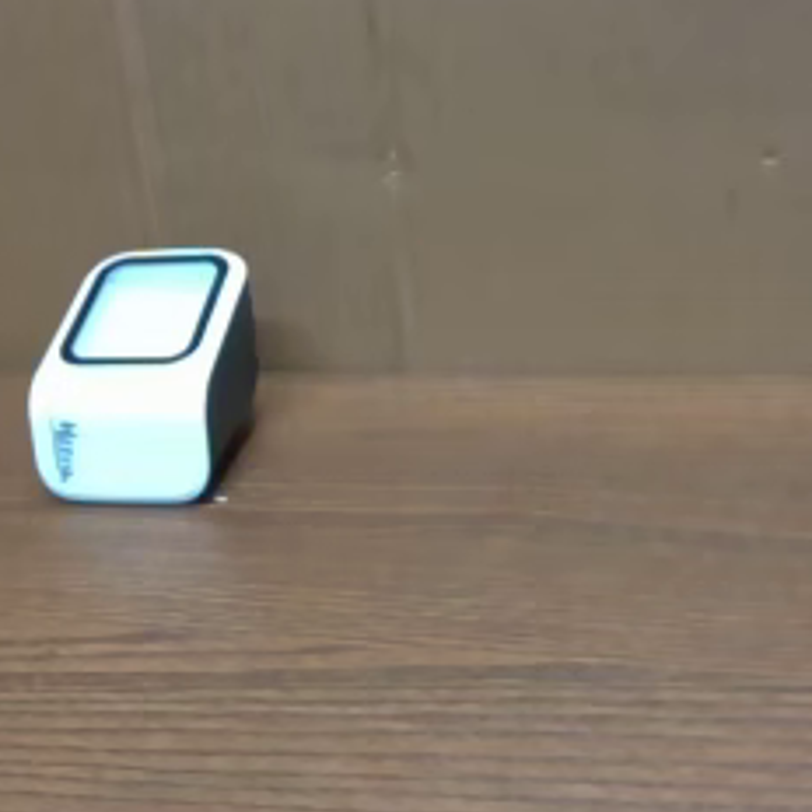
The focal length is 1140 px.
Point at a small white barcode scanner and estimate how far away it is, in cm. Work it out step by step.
Location: (145, 379)
Opposite edges: (36, 376), (257, 376)
Size in pixels = 257 - 36 = 221 px
Real size ≈ 10.7 cm
Depth = focal length · real size / size in pixels = 1140 · 10.7 / 221 = 55.2 cm
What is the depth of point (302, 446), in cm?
58.1
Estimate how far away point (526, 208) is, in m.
0.594
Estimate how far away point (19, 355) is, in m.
0.724
